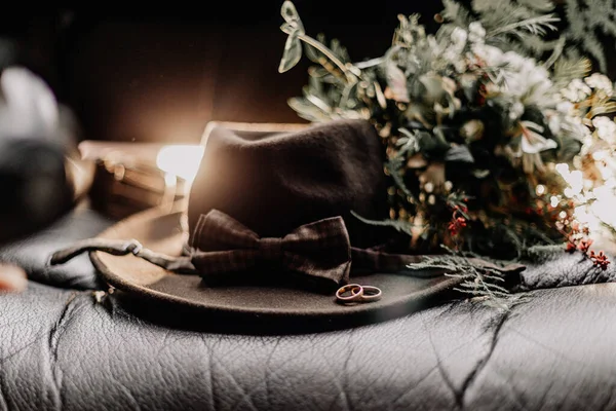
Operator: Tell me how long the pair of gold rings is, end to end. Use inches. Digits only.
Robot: 1.3
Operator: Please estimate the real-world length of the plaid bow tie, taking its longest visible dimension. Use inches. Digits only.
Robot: 4.8
